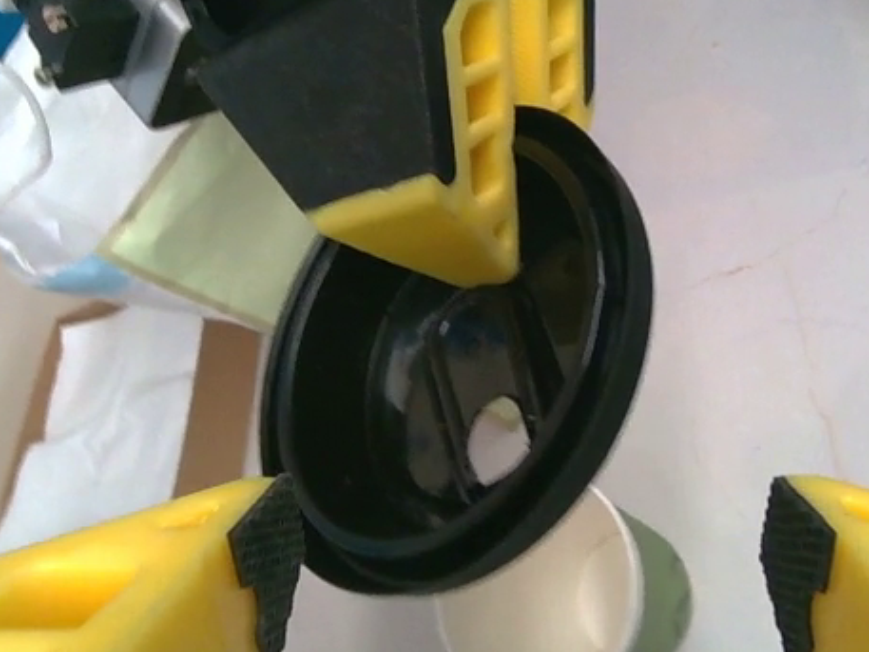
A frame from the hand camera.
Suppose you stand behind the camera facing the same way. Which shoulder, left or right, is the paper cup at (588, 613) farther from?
left
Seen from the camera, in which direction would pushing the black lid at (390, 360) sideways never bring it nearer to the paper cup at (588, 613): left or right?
left
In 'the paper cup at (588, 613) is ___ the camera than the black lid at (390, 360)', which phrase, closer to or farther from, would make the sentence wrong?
closer to
